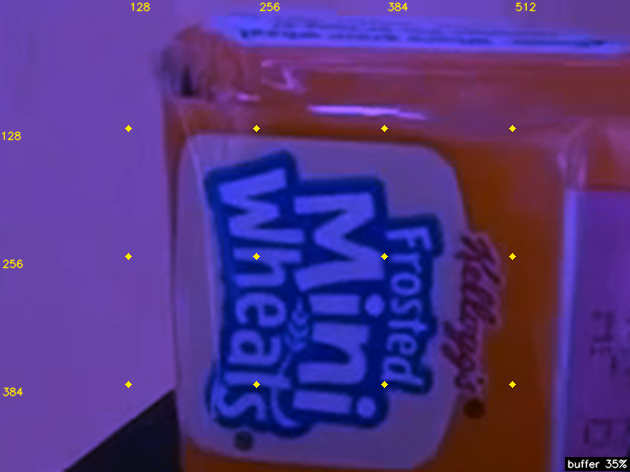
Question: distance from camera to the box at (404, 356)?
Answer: 0.072 meters

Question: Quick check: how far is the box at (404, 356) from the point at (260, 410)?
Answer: 0.011 meters

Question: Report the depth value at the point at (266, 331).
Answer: 0.072 meters

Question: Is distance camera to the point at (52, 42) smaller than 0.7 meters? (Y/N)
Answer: Y

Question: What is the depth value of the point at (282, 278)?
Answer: 0.071 meters

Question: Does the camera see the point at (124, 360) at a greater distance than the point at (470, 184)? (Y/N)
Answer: Y

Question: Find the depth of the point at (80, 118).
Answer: 0.303 meters

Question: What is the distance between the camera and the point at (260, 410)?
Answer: 0.072 meters

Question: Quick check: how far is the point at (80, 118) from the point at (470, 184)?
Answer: 0.249 meters

